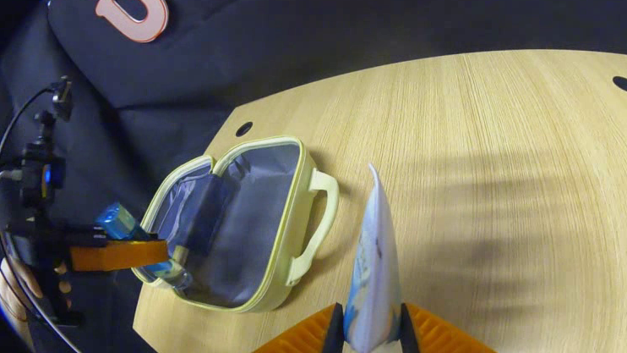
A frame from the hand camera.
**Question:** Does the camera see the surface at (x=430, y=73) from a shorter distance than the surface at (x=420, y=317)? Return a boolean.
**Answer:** False

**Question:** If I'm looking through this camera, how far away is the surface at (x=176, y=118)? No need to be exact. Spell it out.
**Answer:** Seven hundred fifty-seven millimetres

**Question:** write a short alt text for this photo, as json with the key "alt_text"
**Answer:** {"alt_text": "an open pale yellow case with a handle on a table, with orange-tipped robot grippers nearby"}

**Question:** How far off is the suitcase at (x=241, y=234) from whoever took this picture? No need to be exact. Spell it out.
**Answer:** Four hundred twenty-seven millimetres

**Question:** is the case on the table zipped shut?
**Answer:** no, it's open

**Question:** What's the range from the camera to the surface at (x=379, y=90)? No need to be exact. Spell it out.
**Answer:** Five hundred six millimetres

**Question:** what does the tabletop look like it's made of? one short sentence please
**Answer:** it looks like light wood or a wood-grain laminate.

